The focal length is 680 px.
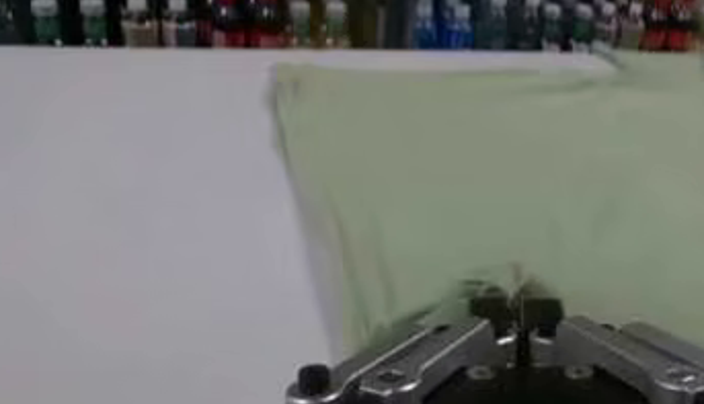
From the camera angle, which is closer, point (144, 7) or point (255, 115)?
point (255, 115)

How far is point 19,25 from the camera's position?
4.108 feet

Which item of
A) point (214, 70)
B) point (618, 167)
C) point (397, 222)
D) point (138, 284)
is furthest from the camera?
point (214, 70)

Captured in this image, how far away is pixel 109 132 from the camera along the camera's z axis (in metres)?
0.487

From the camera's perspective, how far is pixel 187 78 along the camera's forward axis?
0.554 metres

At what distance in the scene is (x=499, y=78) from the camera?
1.921 ft

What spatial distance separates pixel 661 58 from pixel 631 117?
14.7 centimetres

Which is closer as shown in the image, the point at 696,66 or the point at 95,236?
the point at 95,236

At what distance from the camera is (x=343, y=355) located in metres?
0.337

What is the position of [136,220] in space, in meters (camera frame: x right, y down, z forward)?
(-0.119, 0.009, 0.414)

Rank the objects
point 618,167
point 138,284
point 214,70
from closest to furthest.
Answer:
point 138,284, point 618,167, point 214,70

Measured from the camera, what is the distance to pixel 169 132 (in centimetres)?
49.2

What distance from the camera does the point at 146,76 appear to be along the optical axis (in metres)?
0.551

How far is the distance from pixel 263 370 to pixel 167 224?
0.123m

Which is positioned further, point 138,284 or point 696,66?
point 696,66

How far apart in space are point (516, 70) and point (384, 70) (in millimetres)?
123

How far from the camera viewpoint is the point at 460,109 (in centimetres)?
54.4

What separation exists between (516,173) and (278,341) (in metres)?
0.215

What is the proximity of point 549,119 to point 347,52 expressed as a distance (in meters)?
0.193

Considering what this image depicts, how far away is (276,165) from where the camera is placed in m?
0.466

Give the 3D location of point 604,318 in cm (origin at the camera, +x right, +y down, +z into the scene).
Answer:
(13.7, 6.4, 35.6)

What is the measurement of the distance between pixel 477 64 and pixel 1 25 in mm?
944

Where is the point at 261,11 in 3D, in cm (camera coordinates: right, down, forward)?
(-16.4, -35.5, 128.0)
